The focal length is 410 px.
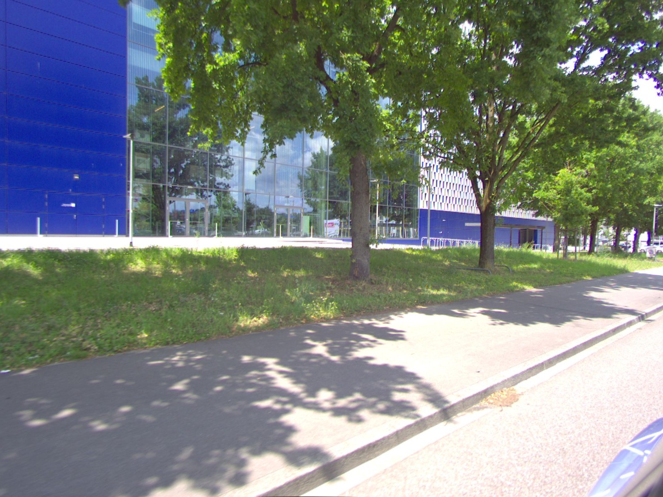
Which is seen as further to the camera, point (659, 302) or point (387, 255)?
point (387, 255)

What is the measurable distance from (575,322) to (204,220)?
2147 cm

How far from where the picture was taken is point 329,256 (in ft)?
50.4

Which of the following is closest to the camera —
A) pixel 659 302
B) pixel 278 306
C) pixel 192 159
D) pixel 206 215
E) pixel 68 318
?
pixel 68 318

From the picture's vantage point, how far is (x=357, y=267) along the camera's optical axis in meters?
11.2

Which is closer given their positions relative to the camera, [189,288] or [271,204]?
[189,288]

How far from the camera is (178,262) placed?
1093cm

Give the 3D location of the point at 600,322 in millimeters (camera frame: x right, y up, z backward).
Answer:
(4849, -1279, -7773)

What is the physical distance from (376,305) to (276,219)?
21974 millimetres

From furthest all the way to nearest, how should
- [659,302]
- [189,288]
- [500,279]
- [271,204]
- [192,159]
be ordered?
1. [192,159]
2. [271,204]
3. [500,279]
4. [659,302]
5. [189,288]

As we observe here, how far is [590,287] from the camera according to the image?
526 inches

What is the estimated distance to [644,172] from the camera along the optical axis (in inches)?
1270

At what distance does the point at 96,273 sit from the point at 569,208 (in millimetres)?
24104

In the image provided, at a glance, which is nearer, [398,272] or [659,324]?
[659,324]

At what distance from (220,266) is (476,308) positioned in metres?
6.60

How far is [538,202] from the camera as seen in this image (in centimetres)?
3879

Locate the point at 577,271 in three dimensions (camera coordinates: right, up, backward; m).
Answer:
(10.13, -0.92, -17.62)

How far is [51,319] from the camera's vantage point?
5355 mm

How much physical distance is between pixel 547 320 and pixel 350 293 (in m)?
3.97

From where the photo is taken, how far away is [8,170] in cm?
1801

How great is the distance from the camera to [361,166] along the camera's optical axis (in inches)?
430

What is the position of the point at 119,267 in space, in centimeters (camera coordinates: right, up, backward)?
(-466, -41, -877)

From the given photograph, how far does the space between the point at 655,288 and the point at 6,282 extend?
57.8ft
